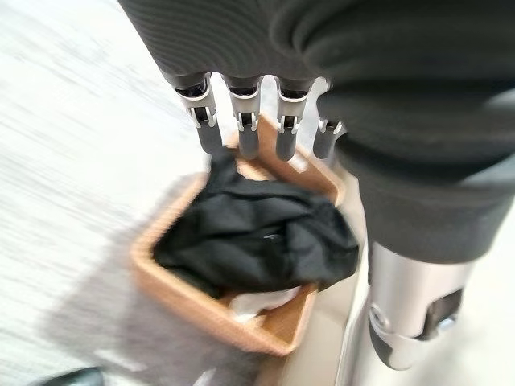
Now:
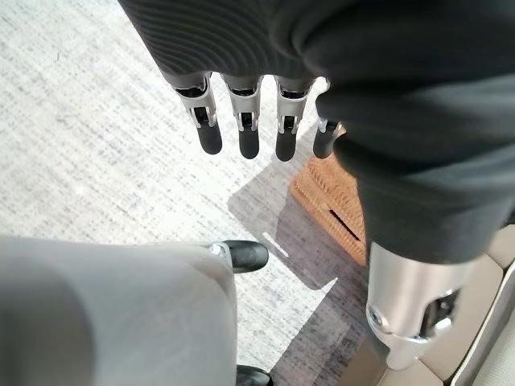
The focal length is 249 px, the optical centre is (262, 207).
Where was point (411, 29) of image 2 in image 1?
on the gripper
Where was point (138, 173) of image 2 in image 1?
out of view
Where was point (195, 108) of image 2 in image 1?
on the gripper
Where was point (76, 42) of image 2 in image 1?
out of view
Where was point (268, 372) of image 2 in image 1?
out of view
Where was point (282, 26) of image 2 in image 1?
on the gripper
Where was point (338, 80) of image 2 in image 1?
on the gripper
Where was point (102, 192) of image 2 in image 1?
out of view
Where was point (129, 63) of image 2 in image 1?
out of view
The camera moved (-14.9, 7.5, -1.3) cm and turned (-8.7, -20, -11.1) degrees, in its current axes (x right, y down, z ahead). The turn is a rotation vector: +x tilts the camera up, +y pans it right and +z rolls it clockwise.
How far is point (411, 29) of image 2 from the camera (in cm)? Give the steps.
Match in image 1: it moves with the camera, so can't triangulate
Estimated depth ≈ 4.1 cm
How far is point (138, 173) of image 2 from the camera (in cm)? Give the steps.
Match in image 1: out of view, so can't triangulate
Estimated depth ≈ 51.0 cm
